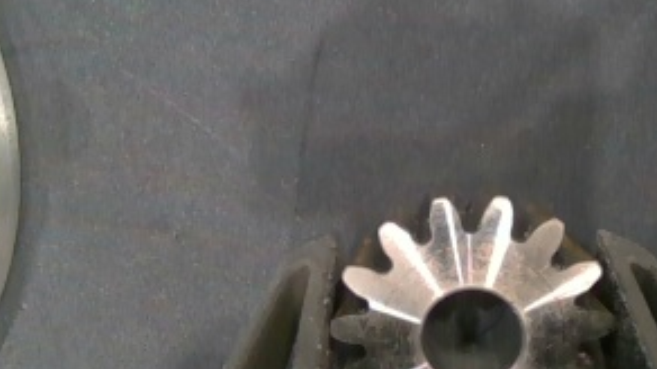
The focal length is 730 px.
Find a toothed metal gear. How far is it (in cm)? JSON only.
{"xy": [453, 273], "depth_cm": 11.0}
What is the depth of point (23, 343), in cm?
13.7
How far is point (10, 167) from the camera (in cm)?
12.6
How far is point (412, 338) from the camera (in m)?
0.112
